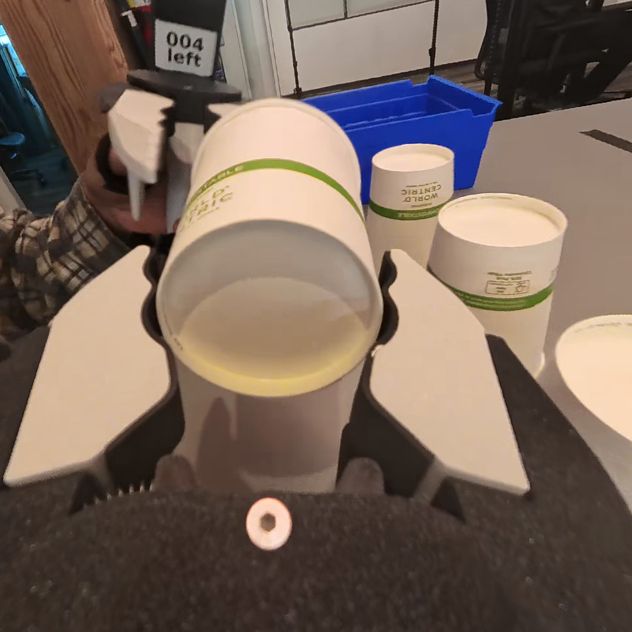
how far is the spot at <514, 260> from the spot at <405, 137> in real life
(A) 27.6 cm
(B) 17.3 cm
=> A
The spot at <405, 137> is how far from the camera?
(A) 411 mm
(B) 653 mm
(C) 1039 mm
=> A
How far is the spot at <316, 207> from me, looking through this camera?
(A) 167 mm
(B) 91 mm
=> B
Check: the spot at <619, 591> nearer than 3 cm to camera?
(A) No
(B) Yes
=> A
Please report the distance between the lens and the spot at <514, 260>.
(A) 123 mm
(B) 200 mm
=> B
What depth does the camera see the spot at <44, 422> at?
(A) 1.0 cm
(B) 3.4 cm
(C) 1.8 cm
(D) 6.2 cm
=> D
